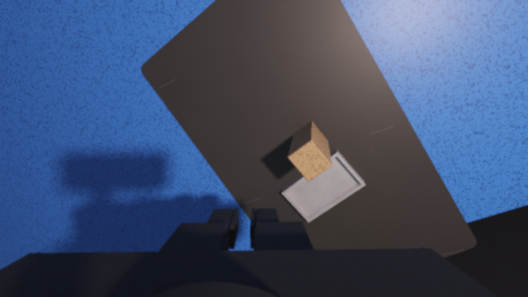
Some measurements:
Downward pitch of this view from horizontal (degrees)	69
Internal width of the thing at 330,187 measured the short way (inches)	1.8
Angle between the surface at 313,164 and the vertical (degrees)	90
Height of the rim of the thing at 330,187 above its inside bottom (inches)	0.3
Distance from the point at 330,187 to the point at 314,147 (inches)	4.4
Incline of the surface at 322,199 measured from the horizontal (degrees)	0
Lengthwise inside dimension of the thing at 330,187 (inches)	3.1
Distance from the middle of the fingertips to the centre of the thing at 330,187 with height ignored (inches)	3.1
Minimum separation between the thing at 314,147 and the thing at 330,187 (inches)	0.6
